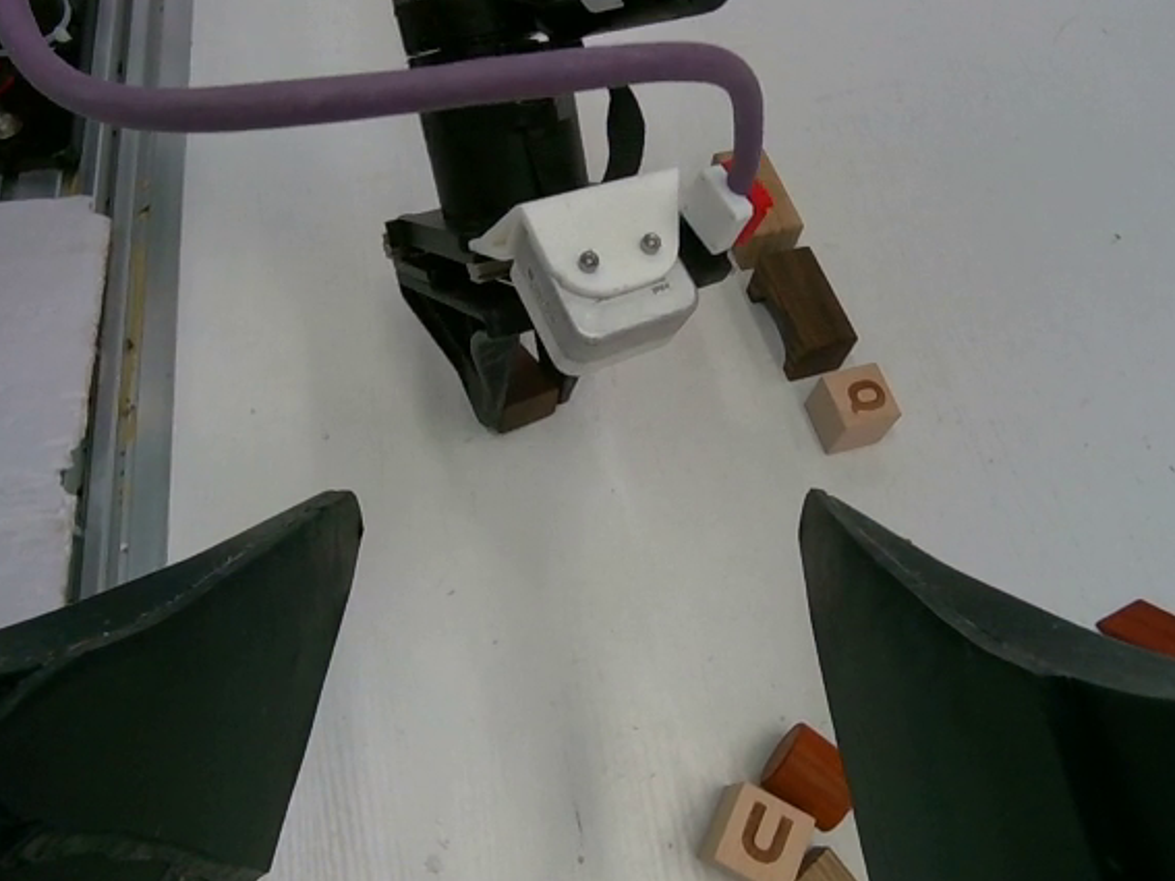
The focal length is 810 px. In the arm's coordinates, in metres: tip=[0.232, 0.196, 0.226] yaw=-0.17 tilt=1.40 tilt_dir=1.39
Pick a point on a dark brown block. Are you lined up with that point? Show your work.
Dark brown block: pixel (798, 311)
Where the gripper would land if lowered straight down: (537, 717)
Offset right in the image ~ 0.117 m
Offset up in the image ~ 0.187 m
Image right, in the arm's axes = (cos(yaw), sin(yaw)) = (cos(-0.17), sin(-0.17)) = (0.986, -0.169)
Image up, in the arm's axes = (-sin(yaw), cos(yaw)) = (0.169, 0.986)
Move = offset right * image right + offset up * image up = 0.117 * (0.986, -0.169) + 0.187 * (0.169, 0.986) = (0.147, 0.165) m
Goal = tip + move = (0.232, 0.196) + (0.147, 0.165) = (0.379, 0.361) m
Distance to move = sqrt(0.147**2 + 0.165**2) = 0.221 m
Lined up (within 0.02 m)? 0.221 >= 0.02, so no
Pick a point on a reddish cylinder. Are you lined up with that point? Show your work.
Reddish cylinder: pixel (803, 774)
Where the gripper would land if lowered straight down: (537, 717)
Offset right in the image ~ 0.100 m
Offset up in the image ~ -0.023 m
Image right, in the arm's axes = (cos(yaw), sin(yaw)) = (cos(-0.17), sin(-0.17)) = (0.986, -0.169)
Image up, in the arm's axes = (-sin(yaw), cos(yaw)) = (0.169, 0.986)
Move = offset right * image right + offset up * image up = 0.100 * (0.986, -0.169) + (-0.023) * (0.169, 0.986) = (0.095, -0.040) m
Goal = tip + move = (0.232, 0.196) + (0.095, -0.040) = (0.327, 0.156) m
Distance to move = sqrt(0.095**2 + (-0.040)**2) = 0.103 m
Lined up (within 0.02 m)? 0.103 >= 0.02, so no
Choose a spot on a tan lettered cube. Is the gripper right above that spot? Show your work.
Tan lettered cube: pixel (854, 411)
Where the gripper would land if lowered straight down: (537, 717)
Offset right in the image ~ 0.139 m
Offset up in the image ~ 0.134 m
Image right, in the arm's axes = (cos(yaw), sin(yaw)) = (cos(-0.17), sin(-0.17)) = (0.986, -0.169)
Image up, in the arm's axes = (-sin(yaw), cos(yaw)) = (0.169, 0.986)
Move = offset right * image right + offset up * image up = 0.139 * (0.986, -0.169) + 0.134 * (0.169, 0.986) = (0.160, 0.109) m
Goal = tip + move = (0.232, 0.196) + (0.160, 0.109) = (0.392, 0.305) m
Distance to move = sqrt(0.160**2 + 0.109**2) = 0.194 m
Lined up (within 0.02 m)? 0.194 >= 0.02, so no
